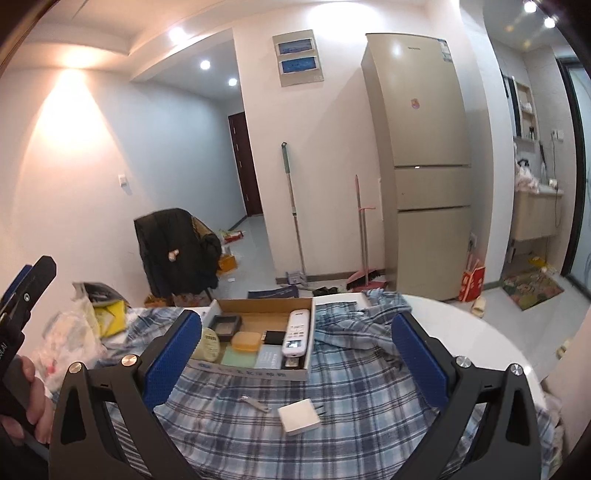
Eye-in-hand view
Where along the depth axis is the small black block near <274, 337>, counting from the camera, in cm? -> 39.6 cm from the camera.
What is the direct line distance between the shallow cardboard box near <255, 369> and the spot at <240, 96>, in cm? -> Roughly 459.1 cm in a straight line.
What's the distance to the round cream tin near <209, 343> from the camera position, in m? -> Somewhere near 0.377 m.
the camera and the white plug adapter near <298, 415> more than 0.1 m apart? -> yes
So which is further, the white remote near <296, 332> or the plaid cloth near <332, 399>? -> I'd go with the white remote.
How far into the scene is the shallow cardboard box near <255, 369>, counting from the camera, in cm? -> Around 32.6 cm.
